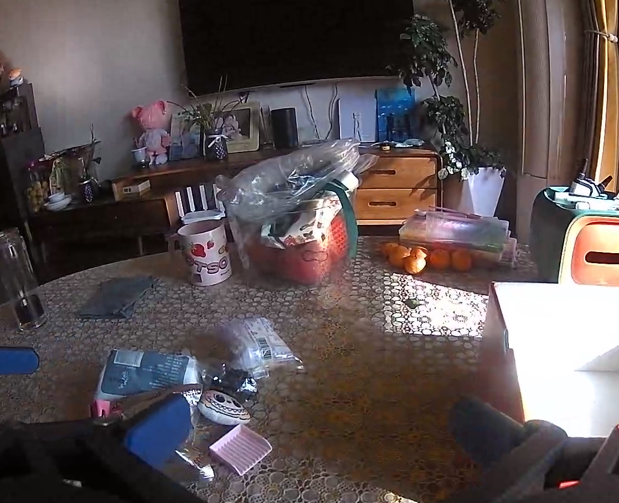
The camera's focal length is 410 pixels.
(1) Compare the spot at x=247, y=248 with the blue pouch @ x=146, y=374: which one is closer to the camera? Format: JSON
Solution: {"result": "blue pouch @ x=146, y=374"}
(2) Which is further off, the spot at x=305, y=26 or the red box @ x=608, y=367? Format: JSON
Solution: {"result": "spot at x=305, y=26"}
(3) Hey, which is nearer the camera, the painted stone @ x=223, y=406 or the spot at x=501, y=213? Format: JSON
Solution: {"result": "painted stone @ x=223, y=406"}
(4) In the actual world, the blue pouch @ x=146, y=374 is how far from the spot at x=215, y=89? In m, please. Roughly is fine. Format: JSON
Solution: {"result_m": 1.98}
